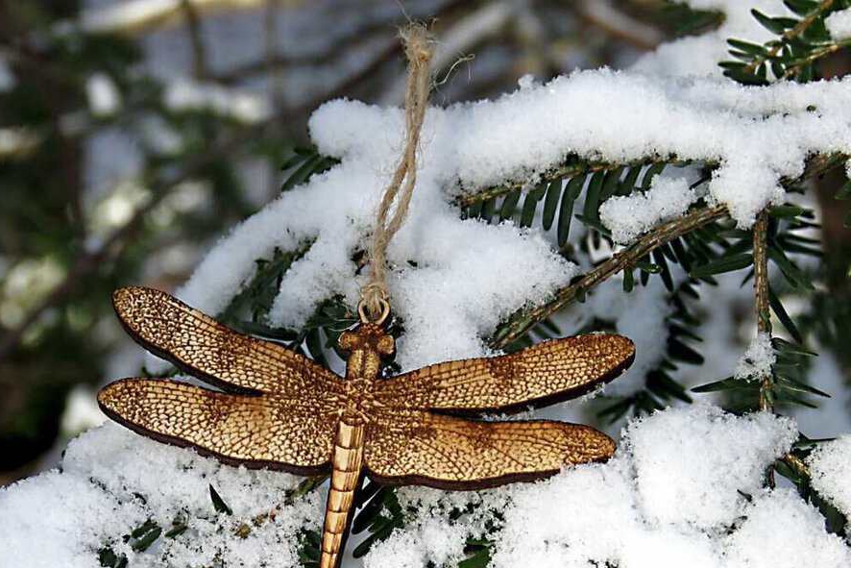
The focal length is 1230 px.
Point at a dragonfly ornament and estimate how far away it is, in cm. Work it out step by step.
Location: (358, 409)
Endpoints: (103, 390), (614, 445)
Span in pixels = sqrt((614 - 103)^2 + (445 - 390)^2) = 514 px
Actual span ≈ 9.8 cm
Depth = focal length * actual span / span in pixels = 1230 * 9.8 / 514 = 23.5 cm
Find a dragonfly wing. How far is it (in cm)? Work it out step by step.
Location: (512, 377)
Endpoints: (380, 401), (634, 356)
Span in pixels = sqrt((634 - 380)^2 + (401 - 356)^2) = 258 px
Actual span ≈ 4.9 cm
Depth = focal length * actual span / span in pixels = 1230 * 4.9 / 258 = 23.4 cm
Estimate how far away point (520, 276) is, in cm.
25.3
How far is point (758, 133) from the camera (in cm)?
24.8
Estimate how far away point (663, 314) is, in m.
0.300
